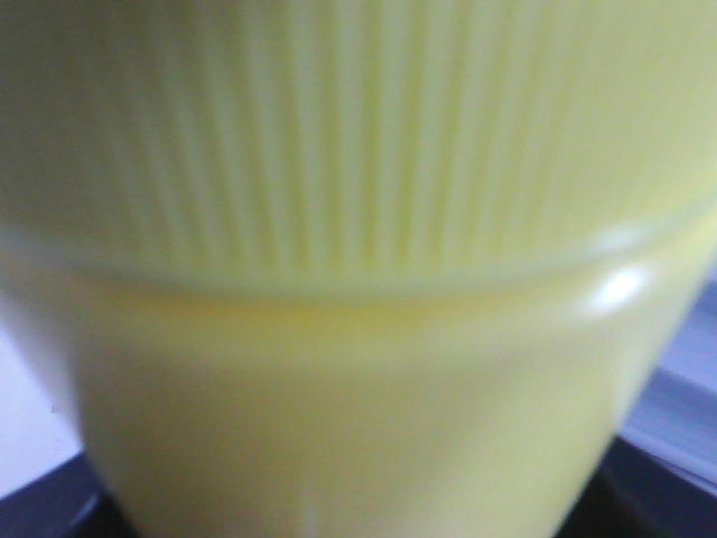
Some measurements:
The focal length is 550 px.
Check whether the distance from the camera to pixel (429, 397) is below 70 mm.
yes
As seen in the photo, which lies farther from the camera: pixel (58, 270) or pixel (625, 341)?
pixel (625, 341)
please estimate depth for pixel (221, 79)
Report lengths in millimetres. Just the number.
47
